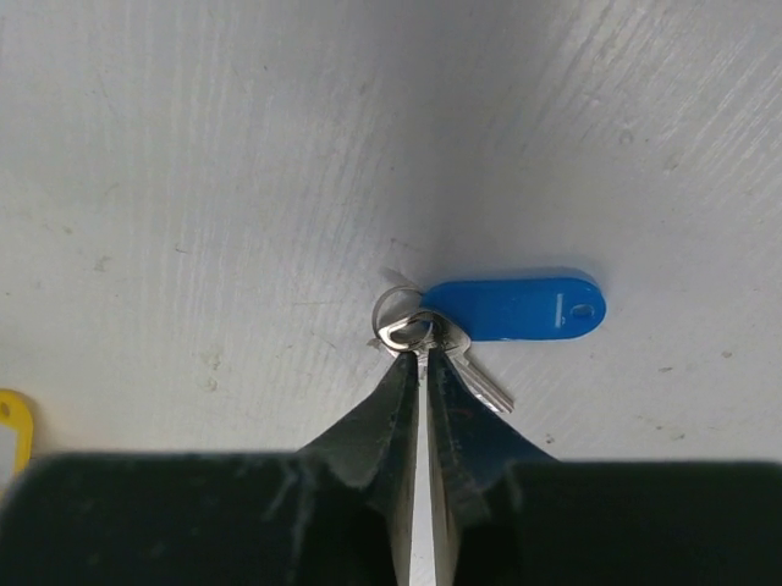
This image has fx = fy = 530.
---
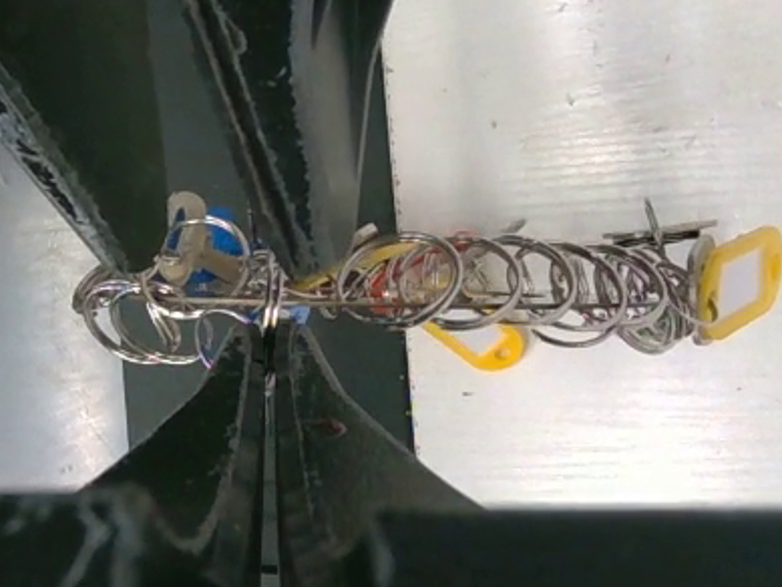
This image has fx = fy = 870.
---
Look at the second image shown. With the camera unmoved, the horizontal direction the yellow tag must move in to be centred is left.
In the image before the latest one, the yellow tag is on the left.
